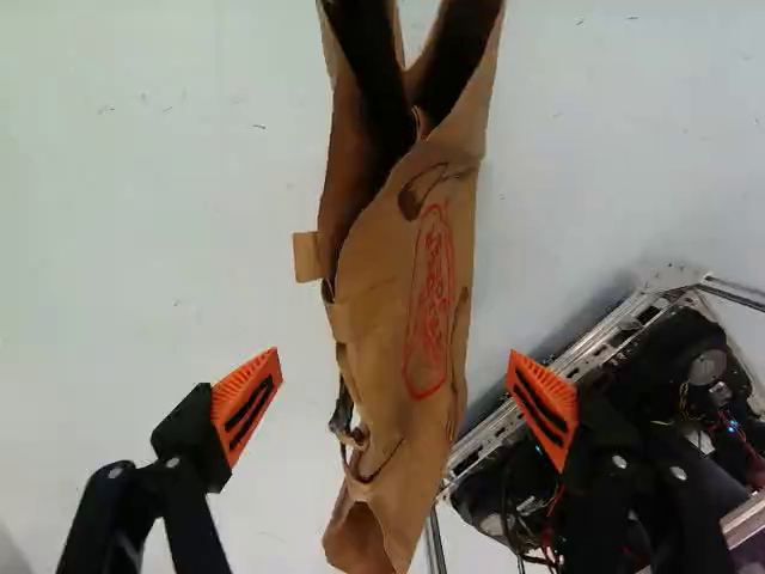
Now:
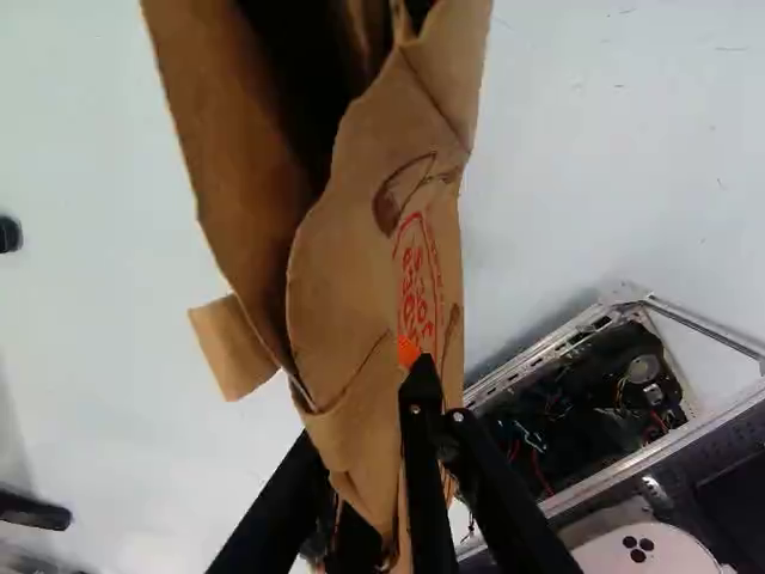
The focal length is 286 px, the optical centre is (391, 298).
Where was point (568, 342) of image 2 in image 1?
[609, 344]
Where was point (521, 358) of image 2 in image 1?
[554, 368]
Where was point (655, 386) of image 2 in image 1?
[722, 385]
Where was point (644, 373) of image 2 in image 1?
[710, 372]
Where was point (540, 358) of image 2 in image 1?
[577, 367]
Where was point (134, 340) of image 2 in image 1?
[96, 411]
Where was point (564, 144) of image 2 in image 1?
[573, 100]
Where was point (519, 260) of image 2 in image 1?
[534, 252]
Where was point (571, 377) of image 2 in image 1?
[619, 387]
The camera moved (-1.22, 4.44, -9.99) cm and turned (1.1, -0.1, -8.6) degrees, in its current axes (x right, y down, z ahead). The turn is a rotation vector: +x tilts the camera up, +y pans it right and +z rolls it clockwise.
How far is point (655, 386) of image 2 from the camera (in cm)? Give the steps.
Same point in image 1: (722, 385)
Lens distortion: too large to triangulate
Depth by eye ≈ 46.8 cm
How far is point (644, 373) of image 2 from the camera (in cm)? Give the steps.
Same point in image 1: (710, 372)
Lens distortion: too large to triangulate
Depth by eye ≈ 46.0 cm
